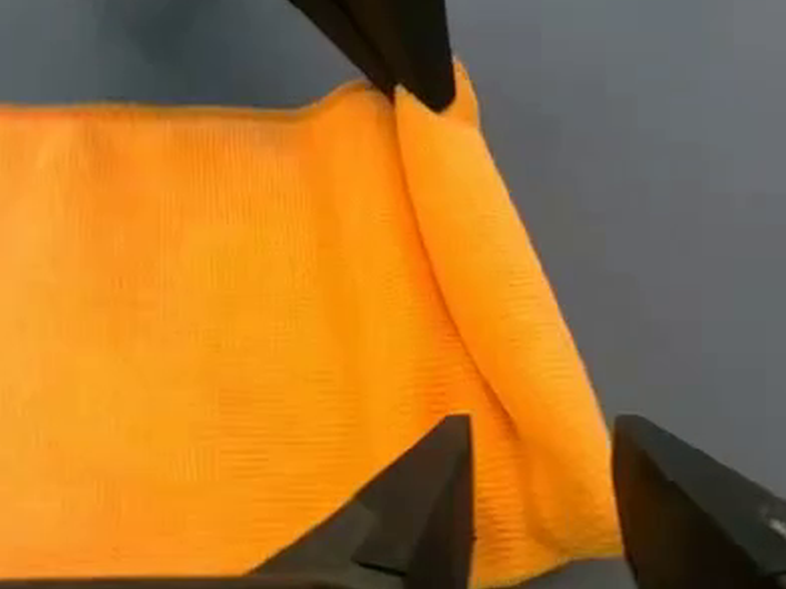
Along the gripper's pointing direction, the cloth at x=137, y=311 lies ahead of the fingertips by 5.3 centimeters.
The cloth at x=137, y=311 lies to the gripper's left.
